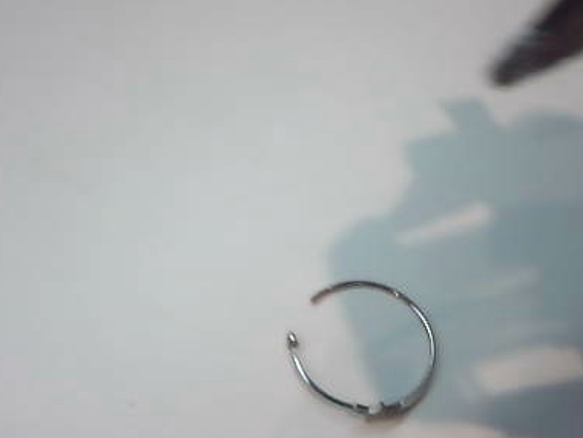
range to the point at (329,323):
263 mm
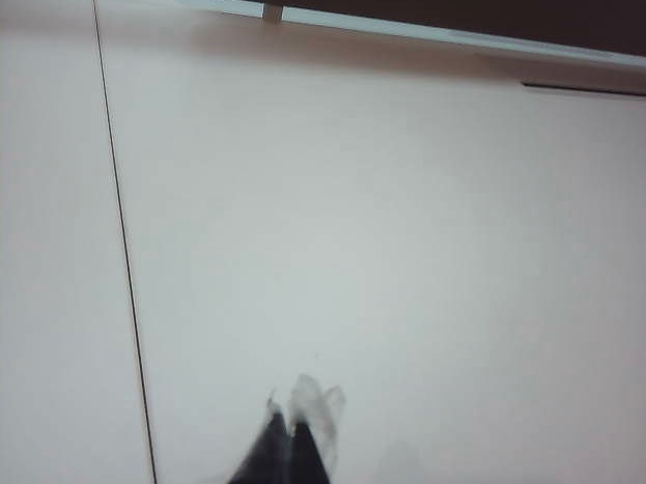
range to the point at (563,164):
478 mm
